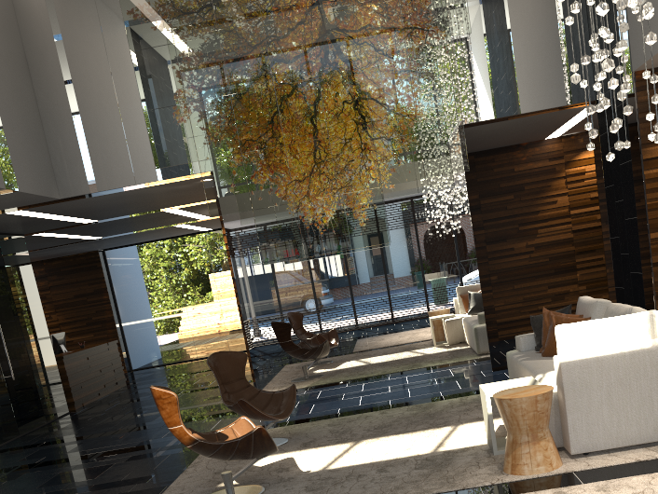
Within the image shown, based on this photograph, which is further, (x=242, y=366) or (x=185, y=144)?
(x=185, y=144)

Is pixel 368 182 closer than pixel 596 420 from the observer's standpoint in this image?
No

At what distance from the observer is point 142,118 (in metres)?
9.72

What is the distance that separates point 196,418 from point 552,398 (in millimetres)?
5863

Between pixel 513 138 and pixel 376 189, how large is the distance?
12.1 feet

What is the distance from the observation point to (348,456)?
6330 mm

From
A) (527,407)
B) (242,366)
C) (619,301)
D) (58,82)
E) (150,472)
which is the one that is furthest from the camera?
(58,82)

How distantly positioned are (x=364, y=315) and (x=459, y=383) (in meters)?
1.39

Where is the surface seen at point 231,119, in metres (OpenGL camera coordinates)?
(-0.97, 1.23, -8.71)

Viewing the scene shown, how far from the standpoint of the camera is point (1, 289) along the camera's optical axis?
11.6 meters

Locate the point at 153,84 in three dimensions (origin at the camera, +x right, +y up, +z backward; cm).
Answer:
(-175, 157, -878)

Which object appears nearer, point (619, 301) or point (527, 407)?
point (527, 407)

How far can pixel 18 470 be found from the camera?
8.41 metres

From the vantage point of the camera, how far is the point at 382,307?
31.1ft

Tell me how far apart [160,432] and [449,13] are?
5.65 metres

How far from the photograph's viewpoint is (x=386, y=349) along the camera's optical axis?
9481 millimetres

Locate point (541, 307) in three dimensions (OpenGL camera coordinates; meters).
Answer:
(3.22, -0.89, -12.22)

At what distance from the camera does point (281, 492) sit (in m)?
5.56

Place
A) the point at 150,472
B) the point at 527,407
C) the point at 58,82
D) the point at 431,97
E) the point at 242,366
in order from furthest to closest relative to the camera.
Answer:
1. the point at 58,82
2. the point at 431,97
3. the point at 242,366
4. the point at 150,472
5. the point at 527,407

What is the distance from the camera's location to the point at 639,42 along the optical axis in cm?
775

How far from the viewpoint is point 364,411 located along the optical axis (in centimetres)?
827

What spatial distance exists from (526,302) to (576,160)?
2.15 m

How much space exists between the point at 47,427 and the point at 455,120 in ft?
23.5
